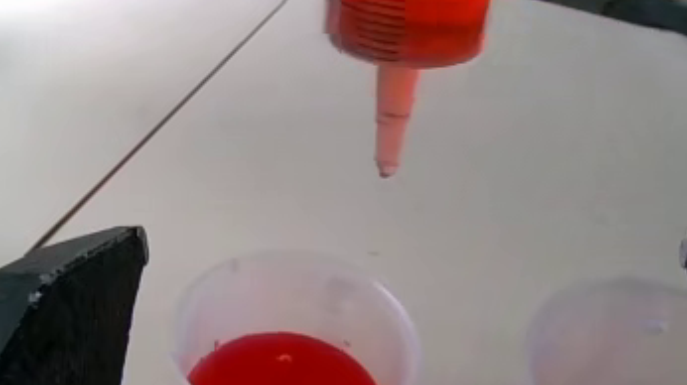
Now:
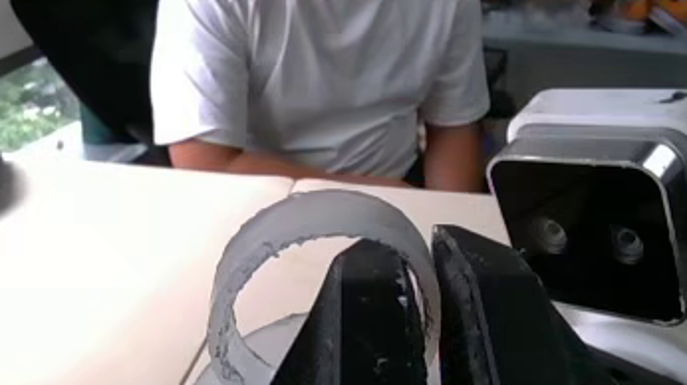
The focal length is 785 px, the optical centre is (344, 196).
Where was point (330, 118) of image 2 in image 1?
out of view
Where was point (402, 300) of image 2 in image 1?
on the gripper
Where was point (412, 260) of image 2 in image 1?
on the gripper
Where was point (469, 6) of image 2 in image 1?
out of view
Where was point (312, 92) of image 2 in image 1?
out of view
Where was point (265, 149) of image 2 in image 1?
out of view
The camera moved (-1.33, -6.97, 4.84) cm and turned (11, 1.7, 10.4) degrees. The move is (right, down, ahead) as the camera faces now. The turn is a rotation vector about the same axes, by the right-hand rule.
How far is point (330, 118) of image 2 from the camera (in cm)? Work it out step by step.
Same point in image 1: out of view, so can't triangulate
Depth: about 105.5 cm
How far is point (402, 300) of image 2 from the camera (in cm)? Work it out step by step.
Same point in image 1: it moves with the camera, so can't triangulate
Depth: about 8.0 cm
